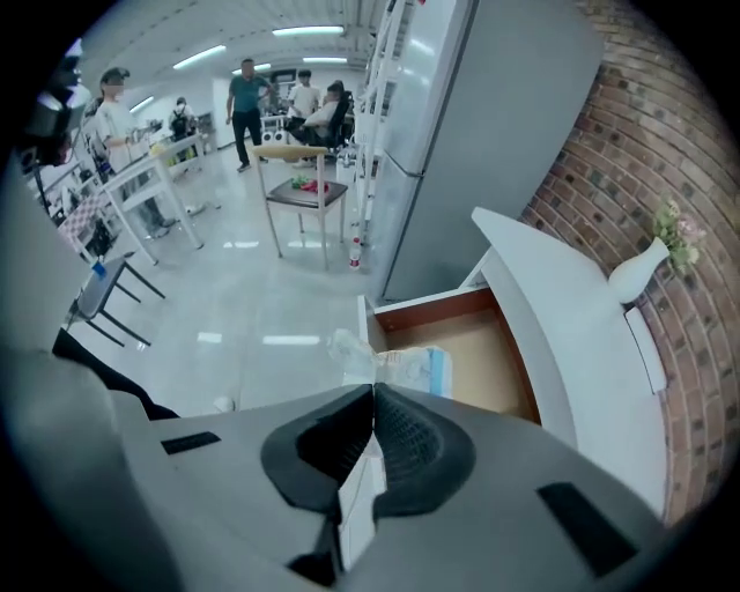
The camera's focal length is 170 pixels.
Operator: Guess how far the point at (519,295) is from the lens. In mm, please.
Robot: Approximately 211 millimetres.
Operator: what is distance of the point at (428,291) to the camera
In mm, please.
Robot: Roughly 1117 millimetres.
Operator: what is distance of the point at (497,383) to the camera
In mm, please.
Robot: About 327 millimetres.
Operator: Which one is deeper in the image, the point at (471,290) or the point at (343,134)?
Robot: The point at (343,134) is further away.
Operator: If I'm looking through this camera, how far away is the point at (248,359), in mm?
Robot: The point at (248,359) sits about 785 millimetres away.
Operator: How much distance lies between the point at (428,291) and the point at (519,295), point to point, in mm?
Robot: Just about 919 millimetres.
